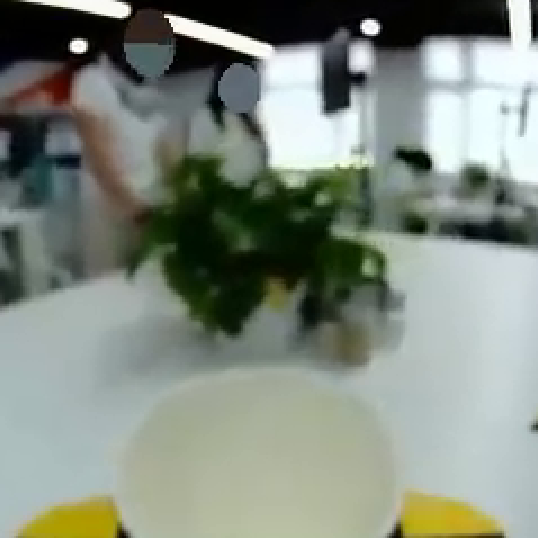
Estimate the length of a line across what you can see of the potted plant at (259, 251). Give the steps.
Actual span ≈ 22.2 cm
Endpoints: (253, 316), (268, 171)
Span in pixels = √((268 − 253)² + (316 − 171)²) = 146 px
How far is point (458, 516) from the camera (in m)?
0.081
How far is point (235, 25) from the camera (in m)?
5.226
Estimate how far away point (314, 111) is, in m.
5.476
